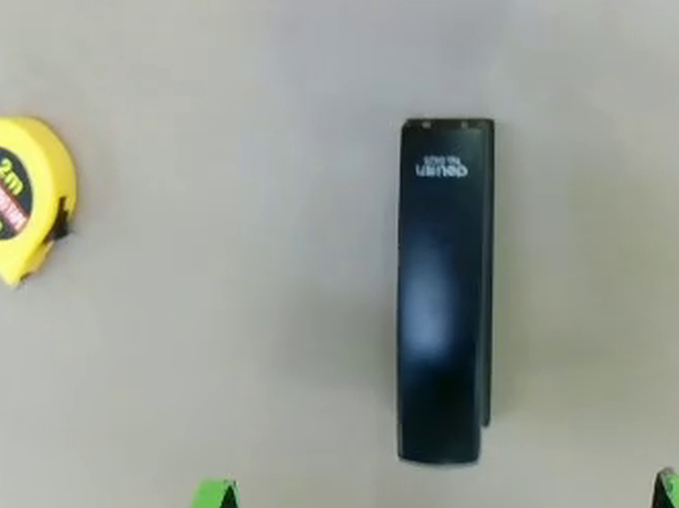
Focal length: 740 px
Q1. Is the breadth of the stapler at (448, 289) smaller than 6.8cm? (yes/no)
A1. Yes

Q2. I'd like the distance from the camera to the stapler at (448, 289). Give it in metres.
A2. 0.238m

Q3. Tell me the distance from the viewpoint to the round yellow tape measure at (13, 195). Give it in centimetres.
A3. 26.9cm

